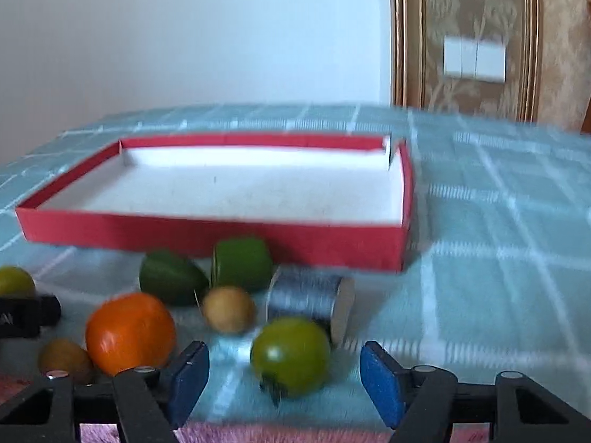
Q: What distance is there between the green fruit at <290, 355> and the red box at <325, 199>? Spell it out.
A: Twenty centimetres
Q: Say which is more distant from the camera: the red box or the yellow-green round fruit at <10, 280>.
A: The red box
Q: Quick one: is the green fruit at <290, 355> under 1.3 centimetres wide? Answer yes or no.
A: No
